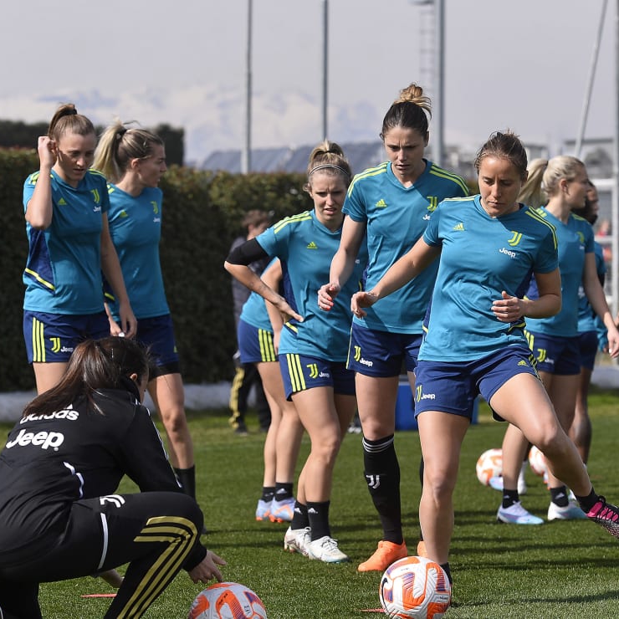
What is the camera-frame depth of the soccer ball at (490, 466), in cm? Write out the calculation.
Opposite edges: (488, 449), (488, 484)
Actual size parallel to the image plane: about 27.0 cm
Size in the image = 484 - 449 = 35 px
Focal length: about 2550 px
Distance from the camera = focal length * actual size / size in the image = 2550 * 27.0 / 35 = 1967.1 cm
